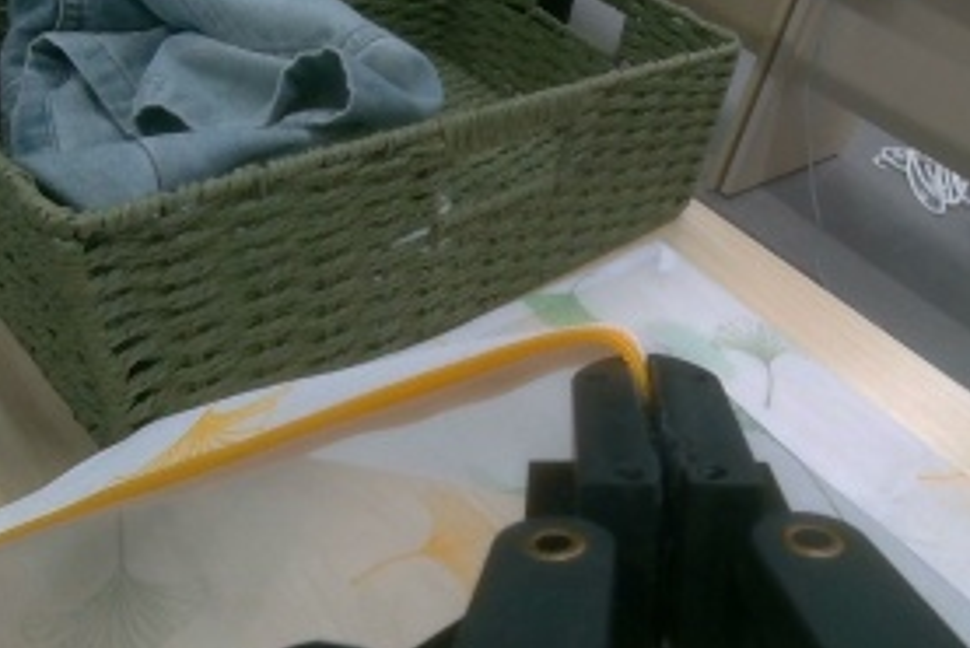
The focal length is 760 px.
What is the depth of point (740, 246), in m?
0.511
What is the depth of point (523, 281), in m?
0.413
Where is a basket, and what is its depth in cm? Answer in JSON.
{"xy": [211, 288], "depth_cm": 26.3}
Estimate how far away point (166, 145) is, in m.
0.285
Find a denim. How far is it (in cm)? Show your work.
Pixel: (190, 64)
Edge pixels: (1, 78), (435, 78)
Span in pixels = 435 − 1 = 434 px
Physical span ≈ 20.6 cm
Distance from the camera = focal length × physical span ÷ span in pixels = 760 × 20.6 ÷ 434 = 36.1 cm
